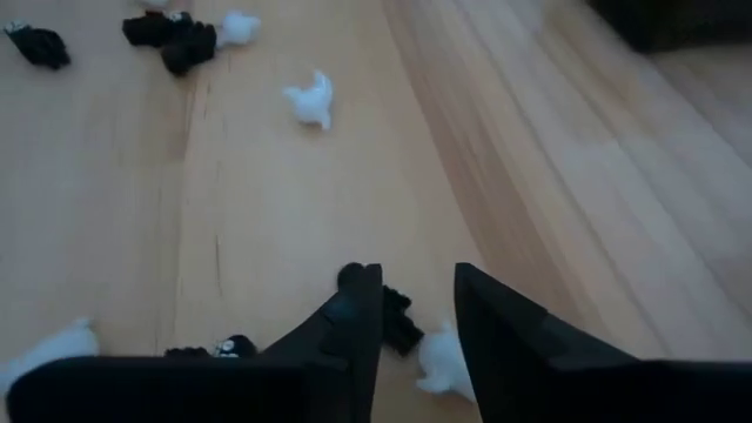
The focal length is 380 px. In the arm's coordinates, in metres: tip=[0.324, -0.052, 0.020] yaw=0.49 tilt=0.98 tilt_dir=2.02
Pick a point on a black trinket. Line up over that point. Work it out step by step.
Black trinket: at (397, 320)
Where the gripper would land: (407, 308)
Gap right in the image ≈ -0.003 m
Gap up in the image ≈ -0.004 m
Image right, in the arm's axes = (cos(yaw), sin(yaw)) = (cos(0.49), sin(0.49)) = (0.882, 0.471)
Image up, in the arm's axes = (-sin(yaw), cos(yaw)) = (-0.471, 0.882)
Move = gap right * image right + gap up * image up = -0.003 * (0.882, 0.471) + (-0.004) * (-0.471, 0.882) = (-0.001, -0.005) m
Goal = tip + move = (0.324, -0.052) + (-0.001, -0.005) = (0.323, -0.057) m
Length of the move = sqrt((-0.001)^2 + (-0.005)^2) = 0.005 m
Lined up already (within 0.02 m)? 0.005 < 0.02, so yes
